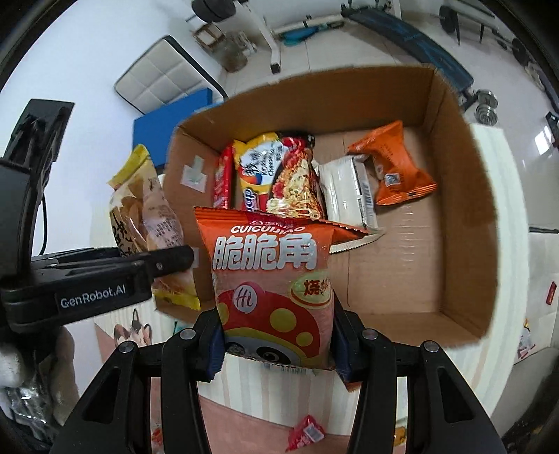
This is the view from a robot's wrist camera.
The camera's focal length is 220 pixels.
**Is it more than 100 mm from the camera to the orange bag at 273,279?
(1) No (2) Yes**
1

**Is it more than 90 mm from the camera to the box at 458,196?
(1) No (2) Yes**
2

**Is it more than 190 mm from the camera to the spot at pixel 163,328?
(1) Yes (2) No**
1

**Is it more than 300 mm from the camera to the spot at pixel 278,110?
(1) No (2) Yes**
1

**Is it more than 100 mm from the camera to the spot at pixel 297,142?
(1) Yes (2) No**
1

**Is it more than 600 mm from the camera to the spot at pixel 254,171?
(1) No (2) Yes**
1

